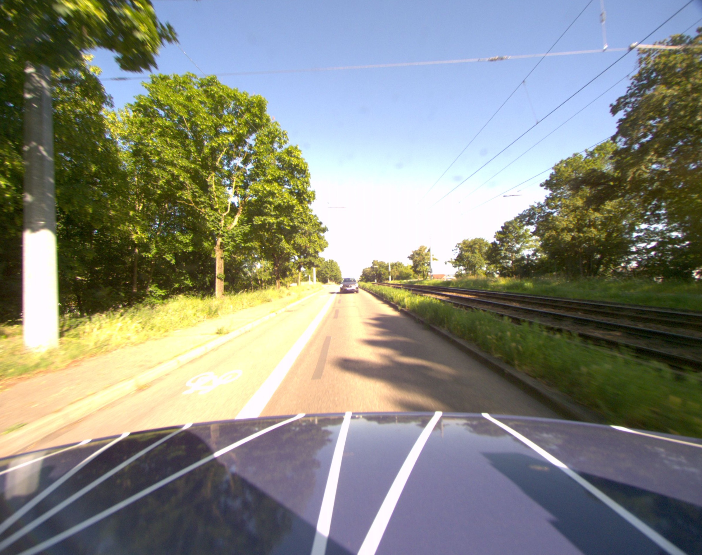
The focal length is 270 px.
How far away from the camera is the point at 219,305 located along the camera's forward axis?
41.4 feet

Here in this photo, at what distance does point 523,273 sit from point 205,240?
3910cm

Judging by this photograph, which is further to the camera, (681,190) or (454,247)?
(454,247)

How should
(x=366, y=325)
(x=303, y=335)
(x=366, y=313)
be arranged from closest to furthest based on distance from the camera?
(x=303, y=335) < (x=366, y=325) < (x=366, y=313)

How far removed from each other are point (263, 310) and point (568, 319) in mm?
12326

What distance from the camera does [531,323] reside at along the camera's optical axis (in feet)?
26.1

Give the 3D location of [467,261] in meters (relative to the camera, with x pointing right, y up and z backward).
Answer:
(23.82, 3.26, -54.84)

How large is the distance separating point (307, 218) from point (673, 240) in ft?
97.6

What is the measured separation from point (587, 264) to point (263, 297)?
33.7m

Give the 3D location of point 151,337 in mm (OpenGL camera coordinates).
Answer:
(-5544, -1653, -7315)

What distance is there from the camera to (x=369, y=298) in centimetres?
1946

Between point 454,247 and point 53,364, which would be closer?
point 53,364

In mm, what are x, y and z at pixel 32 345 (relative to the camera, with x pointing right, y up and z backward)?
(-6521, -1397, -5369)

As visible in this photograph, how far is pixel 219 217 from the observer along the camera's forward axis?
13.3m

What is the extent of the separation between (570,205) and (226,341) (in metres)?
31.3

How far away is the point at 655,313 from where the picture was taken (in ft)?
28.2

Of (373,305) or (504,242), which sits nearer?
(373,305)

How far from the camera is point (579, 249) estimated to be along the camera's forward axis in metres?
28.3

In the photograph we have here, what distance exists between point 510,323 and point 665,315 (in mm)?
5134

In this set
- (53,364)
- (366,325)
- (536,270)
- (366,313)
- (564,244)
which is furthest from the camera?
(536,270)

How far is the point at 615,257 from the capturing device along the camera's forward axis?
25475 mm

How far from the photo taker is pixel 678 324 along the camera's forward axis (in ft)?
23.8

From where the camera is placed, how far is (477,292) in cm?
1892
